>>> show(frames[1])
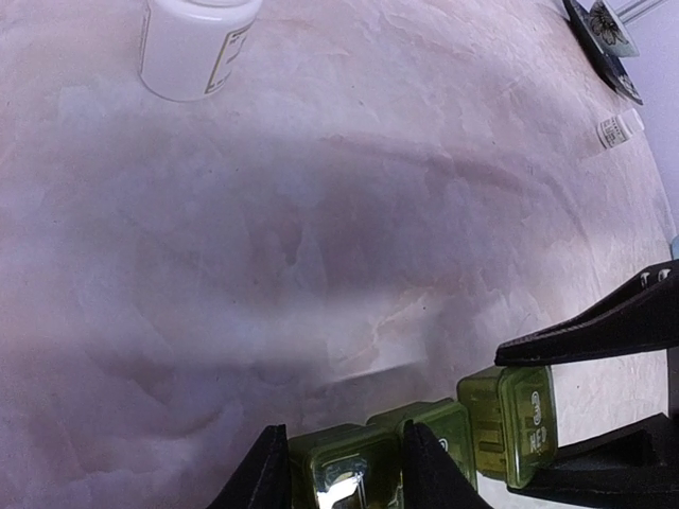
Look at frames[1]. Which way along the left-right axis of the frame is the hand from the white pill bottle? right
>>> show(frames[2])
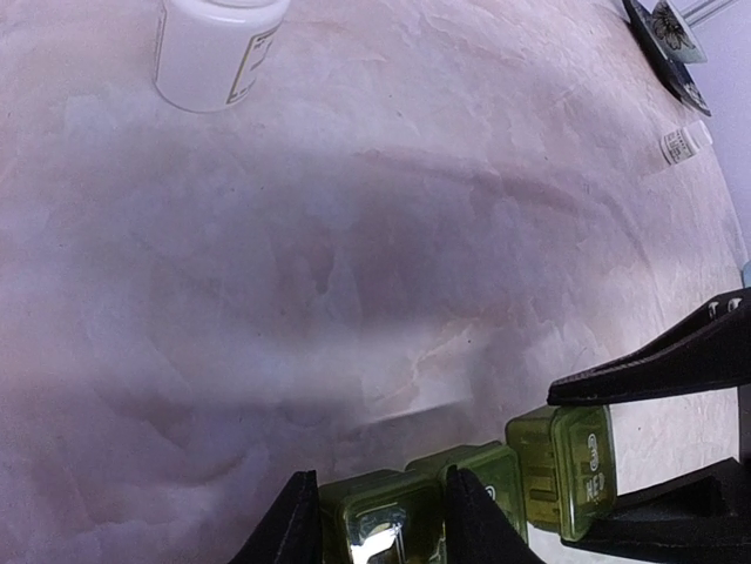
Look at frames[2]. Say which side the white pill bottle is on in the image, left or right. left
